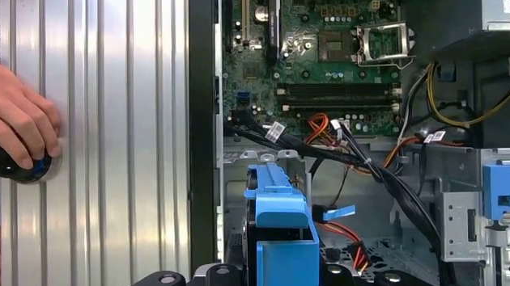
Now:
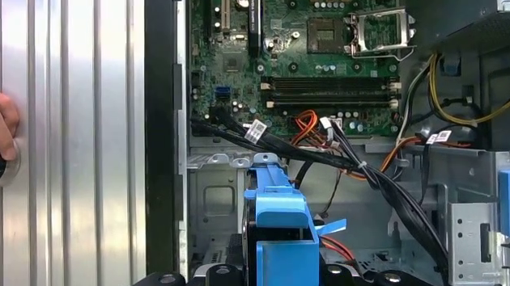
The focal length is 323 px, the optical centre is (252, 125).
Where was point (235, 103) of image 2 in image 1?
[254, 106]
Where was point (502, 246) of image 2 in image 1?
[486, 227]
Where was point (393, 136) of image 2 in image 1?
[394, 135]
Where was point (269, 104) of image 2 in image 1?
[284, 107]
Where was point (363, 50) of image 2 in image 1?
[368, 59]
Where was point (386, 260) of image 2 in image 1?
[388, 247]
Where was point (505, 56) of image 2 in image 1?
[495, 65]
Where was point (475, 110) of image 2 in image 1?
[469, 112]
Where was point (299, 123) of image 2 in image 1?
[312, 124]
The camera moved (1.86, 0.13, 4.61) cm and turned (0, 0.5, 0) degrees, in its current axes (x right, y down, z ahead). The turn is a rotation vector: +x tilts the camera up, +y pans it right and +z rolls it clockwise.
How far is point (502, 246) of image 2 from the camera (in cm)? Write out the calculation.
Match in image 1: (486, 227)
Lens distortion: small
Without the rotation = (486, 227) rotated by (0, -0.5, 0) degrees = (482, 226)
Parallax in x = 482 - 502 = -20 px
Pixels from centre = 482 - 252 = 230 px
Depth = (focal length * move right - pixels from centre * move ahead) / parallax = (323 * 1.86 - 230 * 4.61) / (-20) = (600.78 - 1060.3) / (-20) = -459.52 / (-20) = 23.0 cm
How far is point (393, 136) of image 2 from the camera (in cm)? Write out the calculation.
Match in image 1: (394, 135)
Lens distortion: small
Without the rotation = (394, 135) rotated by (0, -0.5, 0) degrees = (391, 135)
Parallax in x = 391 - 393 = -2 px, too small to triangulate
Depth by eye ≈ 38.3 cm
